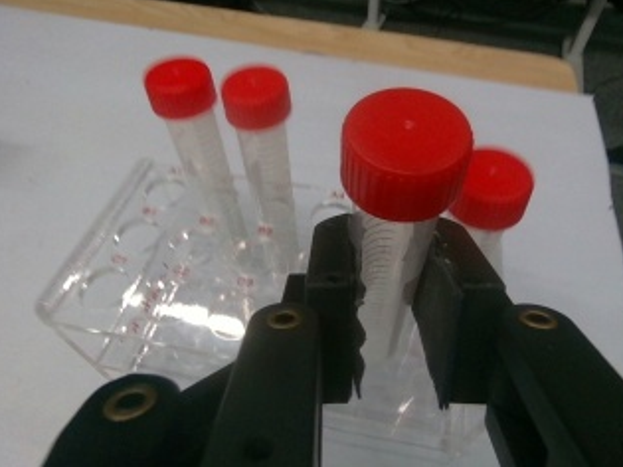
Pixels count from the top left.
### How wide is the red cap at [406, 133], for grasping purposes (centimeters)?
1.7 cm

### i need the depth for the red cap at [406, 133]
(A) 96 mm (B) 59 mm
(B) 59 mm

